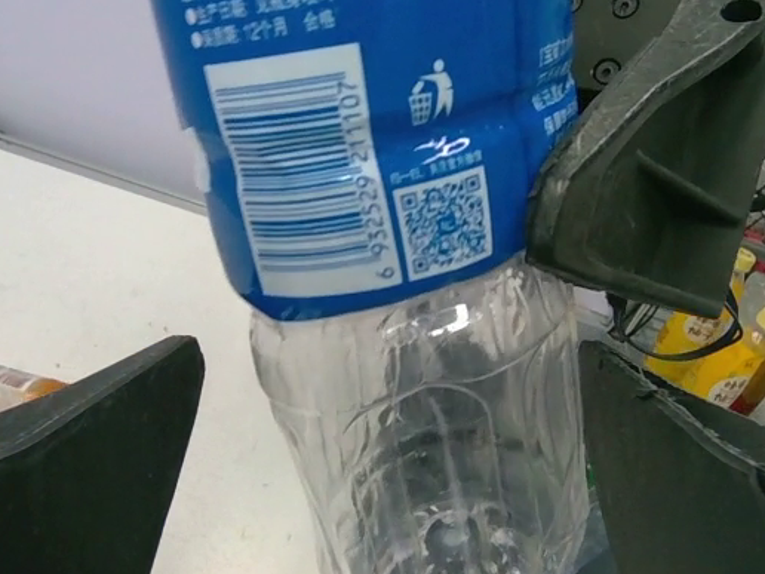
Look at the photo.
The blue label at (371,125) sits 2.6 inches from the gripper's fingertips.
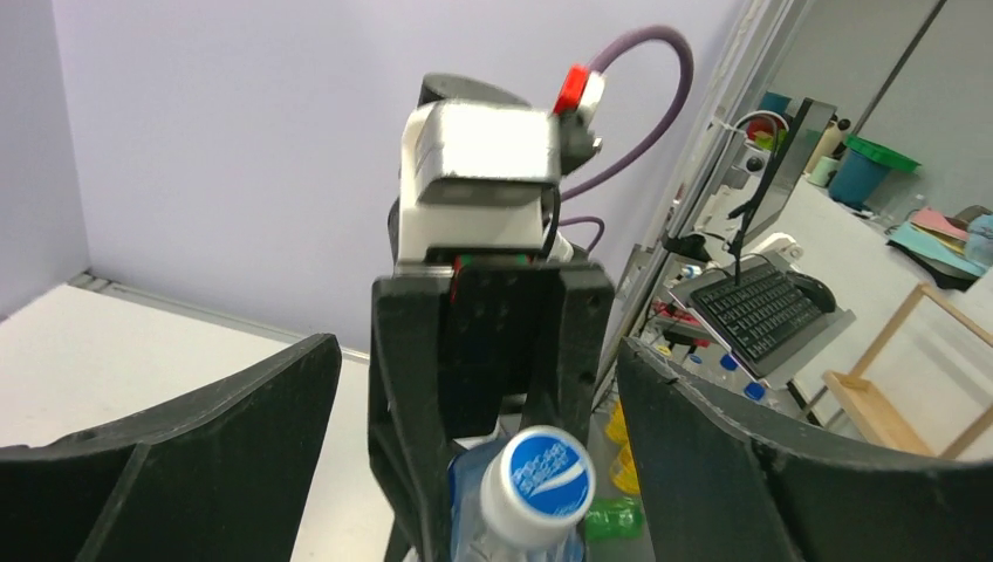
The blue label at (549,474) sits 1.7 inches from the gripper's fingertips.
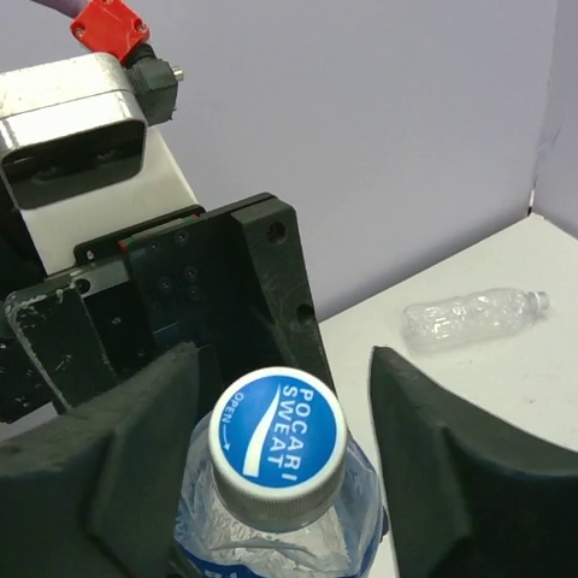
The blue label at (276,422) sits 1.1 inches from the gripper's fingertips.
